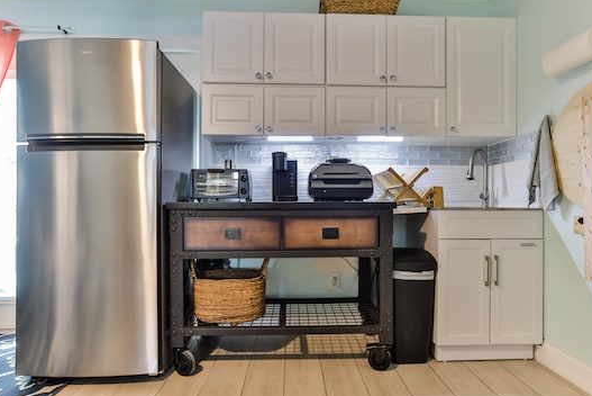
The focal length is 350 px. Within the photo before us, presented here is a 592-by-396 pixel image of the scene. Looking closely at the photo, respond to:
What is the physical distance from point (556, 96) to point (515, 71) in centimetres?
44

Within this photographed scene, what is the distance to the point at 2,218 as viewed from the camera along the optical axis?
2.57 meters

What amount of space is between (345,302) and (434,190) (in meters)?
0.99

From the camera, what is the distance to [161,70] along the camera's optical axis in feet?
5.87

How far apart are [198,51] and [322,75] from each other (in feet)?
3.25

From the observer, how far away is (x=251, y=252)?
1.82 metres

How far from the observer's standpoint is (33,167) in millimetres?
1737

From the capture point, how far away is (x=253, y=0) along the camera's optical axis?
8.36ft

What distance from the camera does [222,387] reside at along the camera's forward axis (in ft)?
5.57

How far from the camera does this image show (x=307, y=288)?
2560 mm

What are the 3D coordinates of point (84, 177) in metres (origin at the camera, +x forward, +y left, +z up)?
(1.72, 1.03, 0.10)

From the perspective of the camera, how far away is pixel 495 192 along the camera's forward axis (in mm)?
2500

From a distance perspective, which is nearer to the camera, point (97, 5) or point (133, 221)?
point (133, 221)

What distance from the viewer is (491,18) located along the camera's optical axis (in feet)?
7.44

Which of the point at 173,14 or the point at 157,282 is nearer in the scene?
the point at 157,282

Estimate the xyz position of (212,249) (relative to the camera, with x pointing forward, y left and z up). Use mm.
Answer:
(1826, 435, -269)

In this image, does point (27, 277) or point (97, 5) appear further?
point (97, 5)

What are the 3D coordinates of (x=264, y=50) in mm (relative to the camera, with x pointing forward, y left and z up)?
(2202, 197, 927)

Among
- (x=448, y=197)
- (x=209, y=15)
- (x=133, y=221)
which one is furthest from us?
(x=448, y=197)

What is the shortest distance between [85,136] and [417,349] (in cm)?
207

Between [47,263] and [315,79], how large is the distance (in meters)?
1.79

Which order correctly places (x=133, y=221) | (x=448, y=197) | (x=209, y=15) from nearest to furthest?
1. (x=133, y=221)
2. (x=209, y=15)
3. (x=448, y=197)

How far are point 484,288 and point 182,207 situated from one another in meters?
1.72
